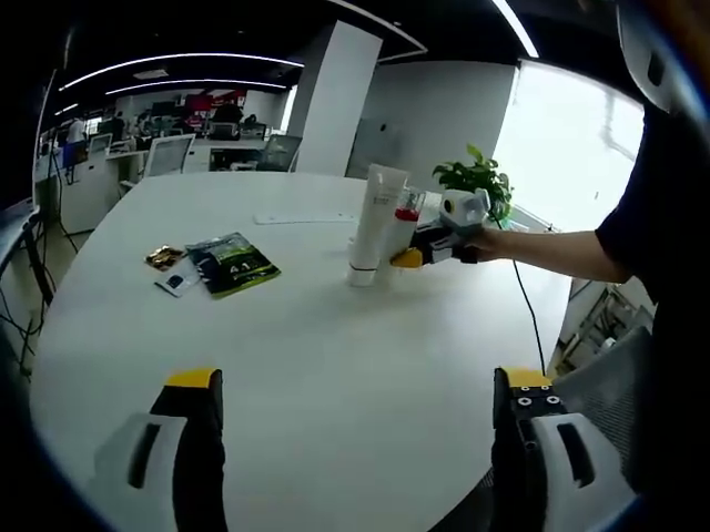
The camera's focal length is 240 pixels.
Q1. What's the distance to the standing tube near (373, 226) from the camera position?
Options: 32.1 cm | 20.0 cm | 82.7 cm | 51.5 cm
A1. 32.1 cm

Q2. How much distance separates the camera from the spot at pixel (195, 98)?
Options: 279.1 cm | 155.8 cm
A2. 279.1 cm

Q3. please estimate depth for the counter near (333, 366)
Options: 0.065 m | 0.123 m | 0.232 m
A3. 0.232 m

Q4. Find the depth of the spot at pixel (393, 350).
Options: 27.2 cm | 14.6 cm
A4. 27.2 cm

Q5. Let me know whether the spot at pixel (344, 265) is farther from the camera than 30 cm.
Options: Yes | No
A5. Yes

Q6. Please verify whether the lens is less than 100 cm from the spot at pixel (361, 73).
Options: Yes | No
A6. No

